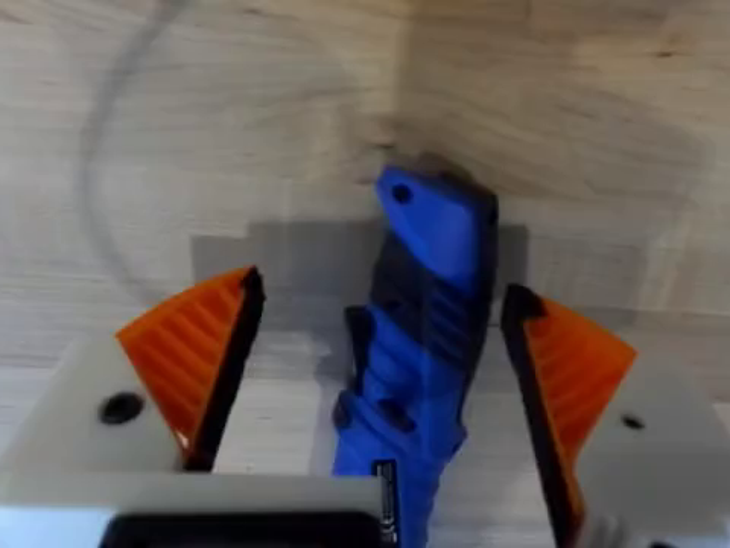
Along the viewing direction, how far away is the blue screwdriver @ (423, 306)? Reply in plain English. From the lens, the blue screwdriver @ (423, 306) is about 194 mm away.
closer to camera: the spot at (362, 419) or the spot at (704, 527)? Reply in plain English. When the spot at (362, 419) and the spot at (704, 527) are compared by distance to the camera, the closer is the spot at (704, 527).
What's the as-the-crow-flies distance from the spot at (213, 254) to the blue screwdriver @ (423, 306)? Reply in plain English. The Euclidean distance from the spot at (213, 254) to the blue screwdriver @ (423, 306) measures 87 mm.
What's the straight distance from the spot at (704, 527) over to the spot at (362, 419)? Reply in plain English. Between the spot at (704, 527) and the spot at (362, 419), the distance is 131 mm.
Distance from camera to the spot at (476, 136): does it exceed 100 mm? yes
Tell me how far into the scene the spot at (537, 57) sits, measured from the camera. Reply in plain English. The camera sees the spot at (537, 57) at a depth of 196 mm.
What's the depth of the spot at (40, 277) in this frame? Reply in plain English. The camera sees the spot at (40, 277) at a depth of 222 mm.
